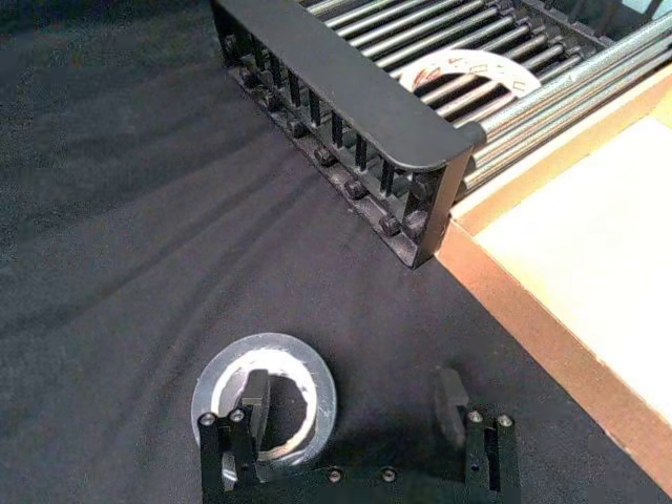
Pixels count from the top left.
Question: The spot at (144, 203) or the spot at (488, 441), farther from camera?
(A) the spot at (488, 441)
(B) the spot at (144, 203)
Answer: B

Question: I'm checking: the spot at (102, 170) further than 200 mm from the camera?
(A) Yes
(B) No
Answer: A

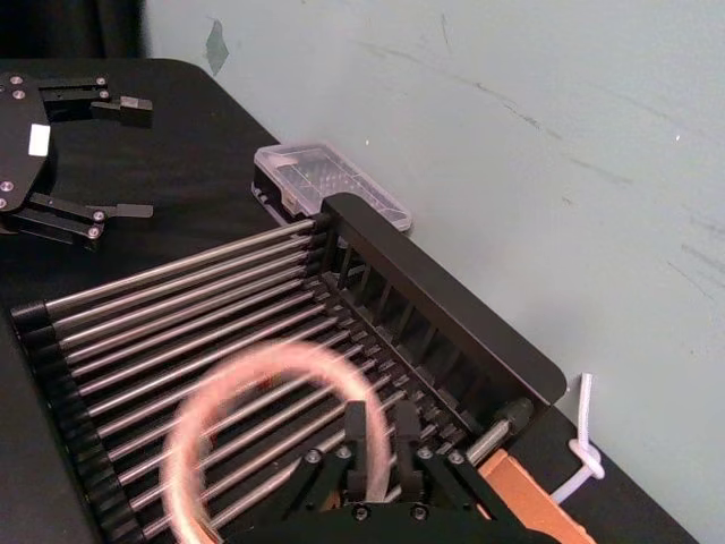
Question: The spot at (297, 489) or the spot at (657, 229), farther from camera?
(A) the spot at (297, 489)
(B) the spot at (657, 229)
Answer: B

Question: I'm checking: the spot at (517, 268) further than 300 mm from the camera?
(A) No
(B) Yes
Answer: B

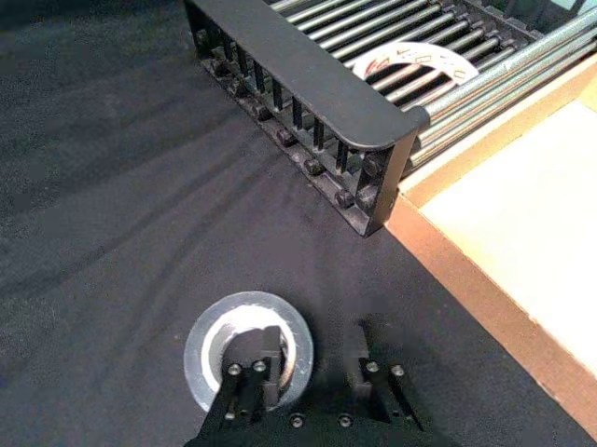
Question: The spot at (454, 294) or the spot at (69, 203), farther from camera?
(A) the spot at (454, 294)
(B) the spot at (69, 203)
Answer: B

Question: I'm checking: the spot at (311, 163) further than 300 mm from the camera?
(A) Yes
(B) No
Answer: B

